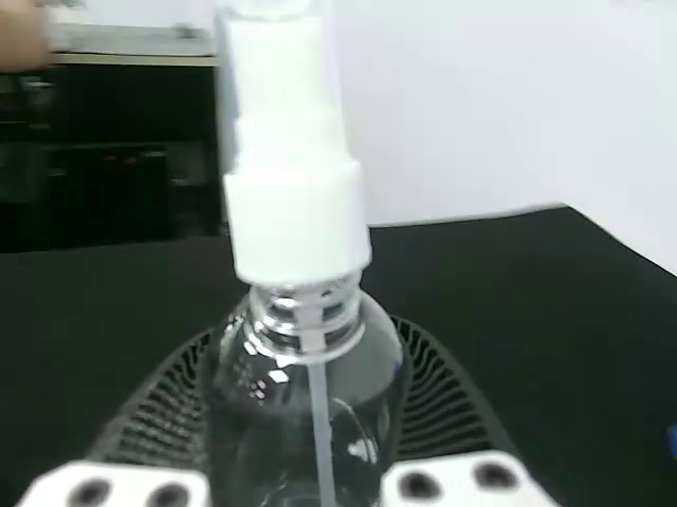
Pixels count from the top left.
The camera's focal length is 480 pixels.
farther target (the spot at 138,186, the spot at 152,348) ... the spot at 138,186
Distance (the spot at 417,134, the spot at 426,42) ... 174 millimetres
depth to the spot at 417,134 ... 993 millimetres
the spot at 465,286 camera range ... 393 millimetres
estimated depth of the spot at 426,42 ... 934 millimetres
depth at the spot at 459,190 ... 850 millimetres
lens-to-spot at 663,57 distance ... 472 millimetres
